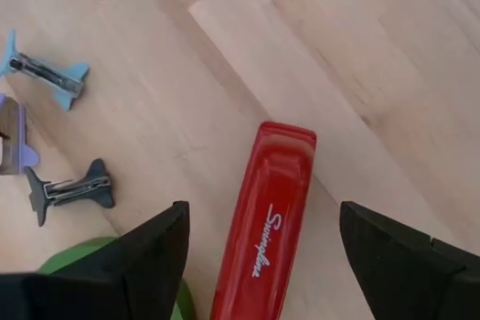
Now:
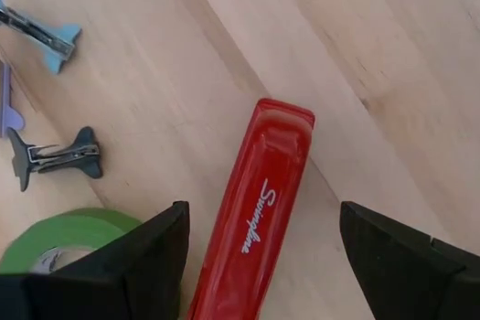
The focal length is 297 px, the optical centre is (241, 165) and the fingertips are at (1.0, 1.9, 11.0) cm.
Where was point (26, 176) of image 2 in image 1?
[43, 211]
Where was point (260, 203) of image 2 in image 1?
[266, 227]
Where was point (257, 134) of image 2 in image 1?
[260, 160]
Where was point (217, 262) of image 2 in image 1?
[230, 284]
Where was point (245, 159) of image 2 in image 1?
[251, 182]
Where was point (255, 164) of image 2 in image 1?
[260, 188]
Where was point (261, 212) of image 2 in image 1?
[269, 236]
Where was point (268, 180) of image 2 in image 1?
[273, 205]
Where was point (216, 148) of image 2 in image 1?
[223, 172]
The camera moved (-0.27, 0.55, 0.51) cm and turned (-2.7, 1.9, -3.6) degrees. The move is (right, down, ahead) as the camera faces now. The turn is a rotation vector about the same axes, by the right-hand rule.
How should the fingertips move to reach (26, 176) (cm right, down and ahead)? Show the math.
In image 1: (43, 211)
Lens distortion: small
Corrected for the turn = (43, 211) rotated by (2.7, -1.9, 3.6) degrees = (27, 185)
Shift in y = 185 - 176 = 9 px, too small to triangulate
Depth by eye: about 16.3 cm
Right of the camera: about -12.0 cm
Down from the camera: about 0.6 cm
Offset = (right, down, depth) - fingertips = (-12.0, 0.6, 16.3) - (1.0, 1.9, 11.0) = (-13.0, -1.3, 5.3) cm
Would the fingertips close on that exact spot? no
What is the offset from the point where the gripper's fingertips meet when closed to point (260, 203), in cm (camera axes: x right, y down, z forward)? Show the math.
In image 1: (266, 227)
Lens distortion: small, but there's too little parallax to triangulate reliably
Depth by eye: about 13.7 cm
Right of the camera = (x - centre x) * depth / focal length = (260 - 241) * 13.7 / 297 = 0.9 cm
Down from the camera = (y - centre y) * depth / focal length = (203 - 165) * 13.7 / 297 = 1.8 cm
Offset = (right, down, depth) - fingertips = (0.9, 1.8, 13.7) - (1.0, 1.9, 11.0) = (-0.1, -0.1, 2.7) cm
Would the fingertips close on that exact spot? no
